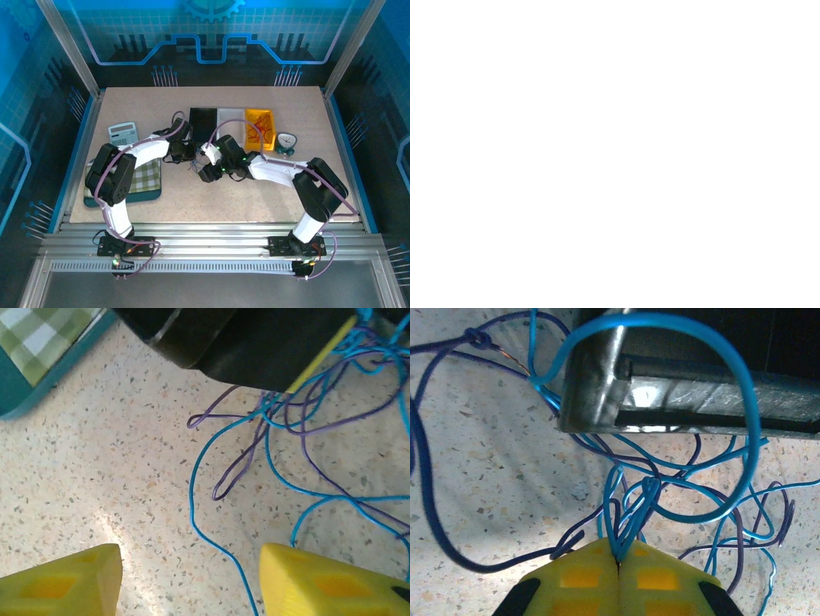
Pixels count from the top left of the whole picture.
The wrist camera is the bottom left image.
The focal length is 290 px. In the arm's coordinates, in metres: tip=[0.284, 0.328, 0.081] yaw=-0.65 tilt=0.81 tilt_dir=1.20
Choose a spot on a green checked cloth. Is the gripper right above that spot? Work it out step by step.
Green checked cloth: pixel (29, 314)
Going straight down, the gripper lands at: (225, 551)
Gap right in the image ≈ -0.153 m
Gap up in the image ≈ 0.190 m
Image right, in the arm's axes = (cos(yaw), sin(yaw)) = (cos(-0.65), sin(-0.65)) = (0.796, -0.605)
Image up, in the arm's axes = (-sin(yaw), cos(yaw)) = (0.605, 0.796)
Move = gap right · image right + gap up · image up = -0.153 · (0.796, -0.605) + 0.190 · (0.605, 0.796) = (-0.007, 0.244) m
Target = tip + move = (0.284, 0.328) + (-0.007, 0.244) = (0.277, 0.572) m
Distance to move = √((-0.007)² + 0.244²) = 0.244 m
Lined up (within 0.02 m)? 0.244 ≥ 0.02, so no
